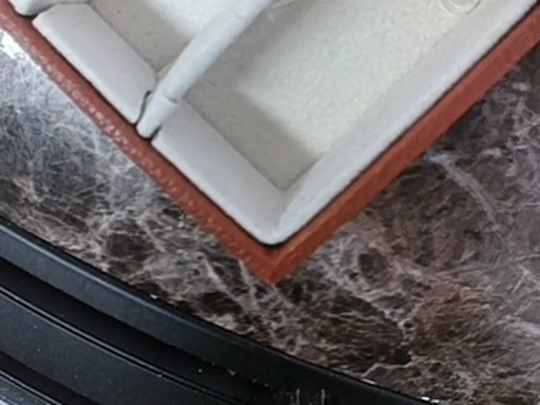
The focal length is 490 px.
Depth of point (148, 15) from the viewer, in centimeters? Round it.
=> It's about 8 cm away.
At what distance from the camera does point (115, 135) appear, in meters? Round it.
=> Close to 0.06 m.
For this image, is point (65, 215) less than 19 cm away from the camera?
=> yes
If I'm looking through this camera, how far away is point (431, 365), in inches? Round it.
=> Roughly 4 in from the viewpoint.
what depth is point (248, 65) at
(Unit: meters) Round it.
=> Estimated at 0.08 m.
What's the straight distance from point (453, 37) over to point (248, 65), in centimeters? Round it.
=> Estimated: 3 cm.
